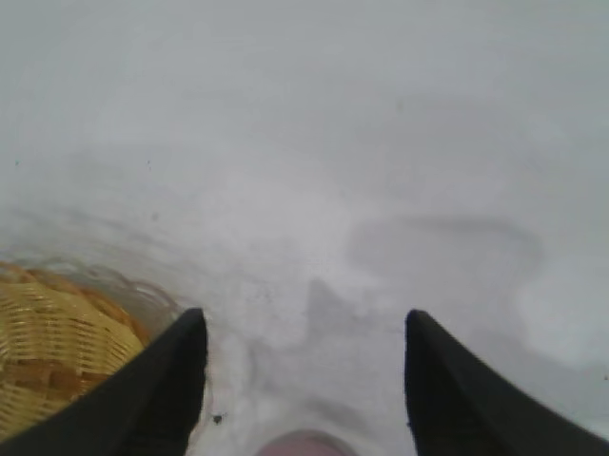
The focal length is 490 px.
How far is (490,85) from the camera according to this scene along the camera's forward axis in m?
0.234

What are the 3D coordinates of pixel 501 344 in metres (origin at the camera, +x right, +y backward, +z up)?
(0.084, -0.214, -0.055)

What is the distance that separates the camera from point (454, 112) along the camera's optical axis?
236 mm

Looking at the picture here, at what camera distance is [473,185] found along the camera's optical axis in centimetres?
22.8

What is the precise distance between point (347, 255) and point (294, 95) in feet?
0.296

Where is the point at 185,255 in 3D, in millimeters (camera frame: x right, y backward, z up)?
(-65, -260, -20)

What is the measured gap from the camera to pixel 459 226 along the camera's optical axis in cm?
22.6

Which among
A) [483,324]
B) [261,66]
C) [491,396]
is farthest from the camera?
[261,66]

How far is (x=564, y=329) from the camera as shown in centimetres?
20.8

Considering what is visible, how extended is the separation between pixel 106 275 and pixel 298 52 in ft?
0.527

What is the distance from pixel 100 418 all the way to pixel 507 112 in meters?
0.214

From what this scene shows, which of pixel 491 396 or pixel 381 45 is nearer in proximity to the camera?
pixel 491 396

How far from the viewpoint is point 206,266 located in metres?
0.256

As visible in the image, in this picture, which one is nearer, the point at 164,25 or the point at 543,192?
the point at 543,192

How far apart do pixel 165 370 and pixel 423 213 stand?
16.6 cm

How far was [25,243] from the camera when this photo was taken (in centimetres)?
28.8

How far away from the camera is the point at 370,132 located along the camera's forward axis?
9.64 inches

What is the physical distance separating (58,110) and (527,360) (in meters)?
0.289

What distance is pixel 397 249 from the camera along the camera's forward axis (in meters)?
0.232

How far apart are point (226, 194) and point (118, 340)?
0.294 ft

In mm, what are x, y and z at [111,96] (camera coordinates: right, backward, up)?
(-115, -290, 72)

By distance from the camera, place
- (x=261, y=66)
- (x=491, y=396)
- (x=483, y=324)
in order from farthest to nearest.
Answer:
(x=261, y=66), (x=483, y=324), (x=491, y=396)
